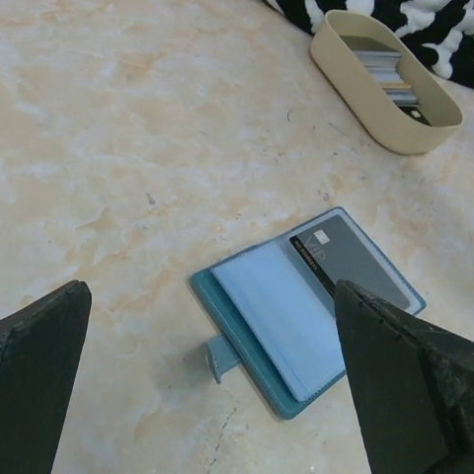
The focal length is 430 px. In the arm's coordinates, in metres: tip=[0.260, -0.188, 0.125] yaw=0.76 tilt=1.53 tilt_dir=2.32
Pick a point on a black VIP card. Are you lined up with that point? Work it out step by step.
Black VIP card: at (333, 251)
Spot straight below the gripper: (152, 390)
Gap right in the image ≈ 0.122 m
Gap up in the image ≈ 0.108 m
Image right, in the arm's axes = (cos(yaw), sin(yaw)) = (cos(0.76), sin(0.76)) = (0.725, 0.689)
Image up, in the arm's axes = (-sin(yaw), cos(yaw)) = (-0.689, 0.725)
Move = gap right × image right + gap up × image up = 0.122 × (0.725, 0.689) + 0.108 × (-0.689, 0.725) = (0.014, 0.162) m
Goal = tip + move = (0.260, -0.188) + (0.014, 0.162) = (0.274, -0.026) m
Length of the move = √(0.014² + 0.162²) = 0.163 m
Lined up (within 0.02 m)? 0.163 ≥ 0.02, so no
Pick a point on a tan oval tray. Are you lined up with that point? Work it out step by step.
Tan oval tray: at (402, 133)
Spot straight below the gripper: (152, 390)
Gap right in the image ≈ 0.217 m
Gap up in the image ≈ 0.257 m
Image right, in the arm's axes = (cos(yaw), sin(yaw)) = (cos(0.76), sin(0.76)) = (0.725, 0.689)
Image up, in the arm's axes = (-sin(yaw), cos(yaw)) = (-0.689, 0.725)
Move = gap right × image right + gap up × image up = 0.217 × (0.725, 0.689) + 0.257 × (-0.689, 0.725) = (-0.020, 0.336) m
Goal = tip + move = (0.260, -0.188) + (-0.020, 0.336) = (0.240, 0.148) m
Length of the move = √((-0.020)² + 0.336²) = 0.337 m
Lined up (within 0.02 m)? 0.337 ≥ 0.02, so no
